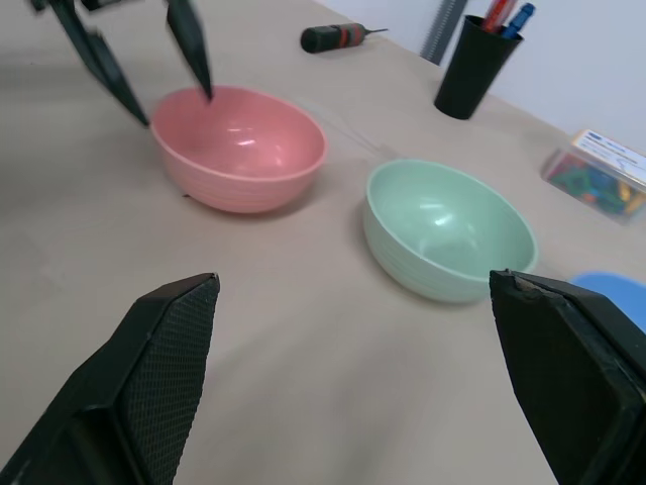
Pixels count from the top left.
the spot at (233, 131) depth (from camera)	34.7 cm
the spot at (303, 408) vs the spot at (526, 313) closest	the spot at (526, 313)
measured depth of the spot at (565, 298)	7.4 cm
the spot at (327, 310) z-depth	26.5 cm
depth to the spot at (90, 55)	22.0 cm
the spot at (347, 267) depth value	29.9 cm
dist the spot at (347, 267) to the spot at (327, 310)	4.6 cm
